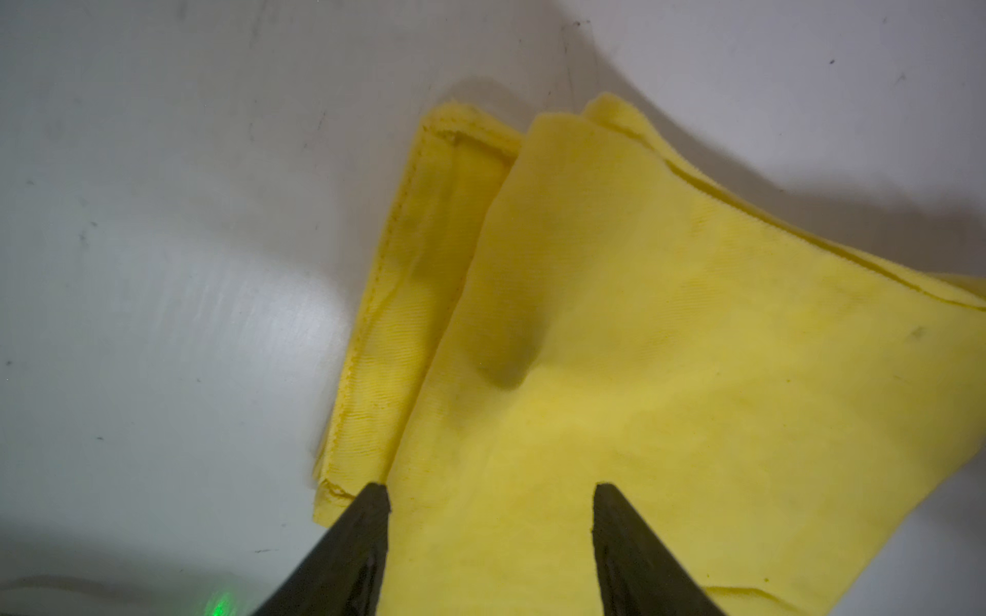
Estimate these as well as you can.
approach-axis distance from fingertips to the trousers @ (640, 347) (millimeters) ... 56
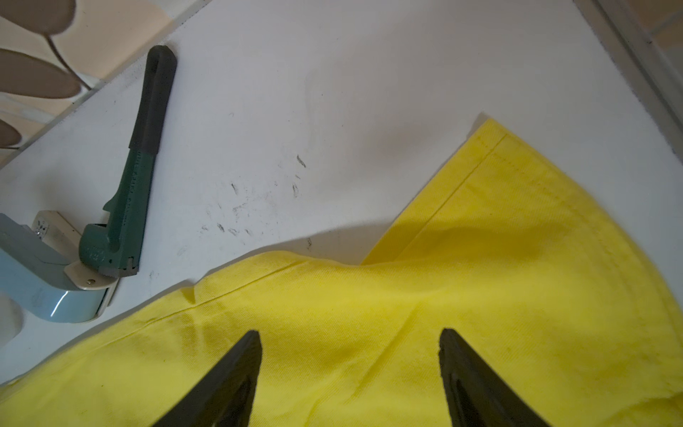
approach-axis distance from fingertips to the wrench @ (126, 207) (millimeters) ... 147
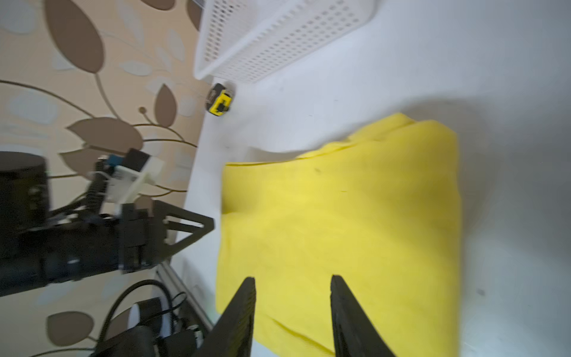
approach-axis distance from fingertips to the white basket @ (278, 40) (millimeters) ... 283
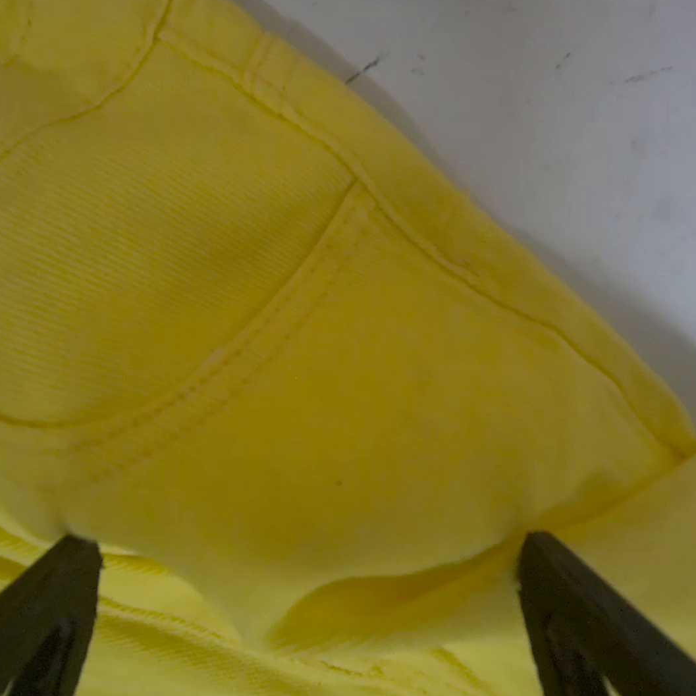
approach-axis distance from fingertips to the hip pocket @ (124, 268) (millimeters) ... 27
